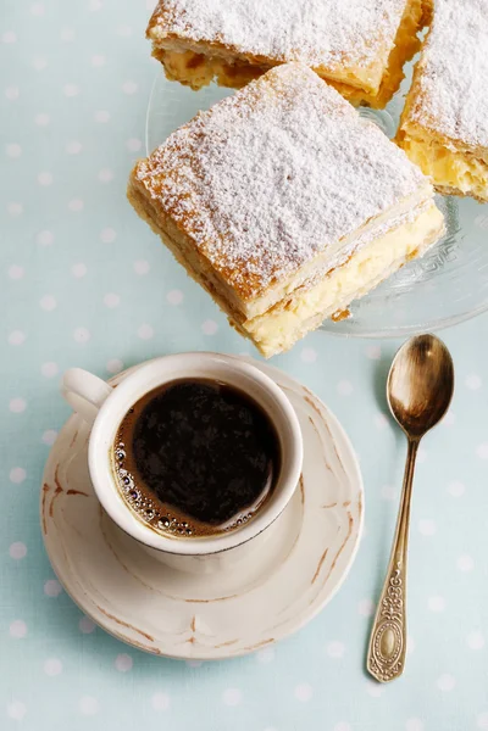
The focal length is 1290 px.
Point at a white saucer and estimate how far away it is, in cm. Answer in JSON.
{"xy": [211, 596], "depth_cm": 48.4}
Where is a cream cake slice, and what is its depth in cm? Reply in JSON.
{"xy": [284, 205], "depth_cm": 48.7}
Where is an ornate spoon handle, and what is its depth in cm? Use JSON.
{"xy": [394, 593], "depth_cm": 50.6}
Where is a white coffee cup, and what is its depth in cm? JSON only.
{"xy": [128, 394], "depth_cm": 46.4}
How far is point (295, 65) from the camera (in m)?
0.516
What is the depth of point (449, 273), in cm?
51.2
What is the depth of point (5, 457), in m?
0.531
